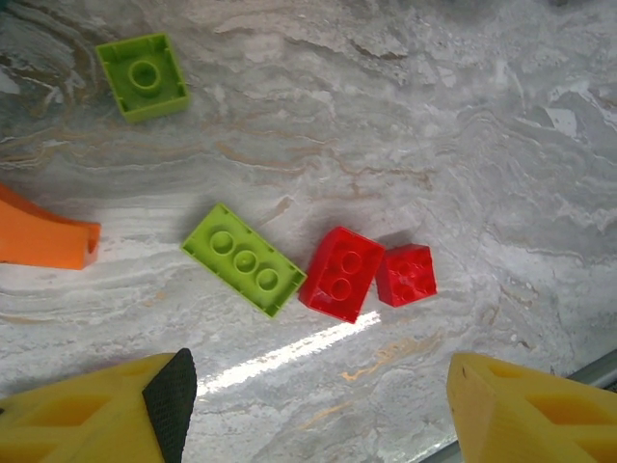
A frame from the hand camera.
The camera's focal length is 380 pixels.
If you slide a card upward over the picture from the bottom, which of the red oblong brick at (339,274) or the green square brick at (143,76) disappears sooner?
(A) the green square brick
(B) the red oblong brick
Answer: B
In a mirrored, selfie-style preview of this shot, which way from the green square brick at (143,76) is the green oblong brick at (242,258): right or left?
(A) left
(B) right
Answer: A
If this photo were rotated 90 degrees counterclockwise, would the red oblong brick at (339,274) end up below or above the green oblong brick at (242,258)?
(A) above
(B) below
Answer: A
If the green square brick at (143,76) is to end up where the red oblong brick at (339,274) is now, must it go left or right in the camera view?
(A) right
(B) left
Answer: A
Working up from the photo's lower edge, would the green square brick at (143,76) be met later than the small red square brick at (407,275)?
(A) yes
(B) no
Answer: A
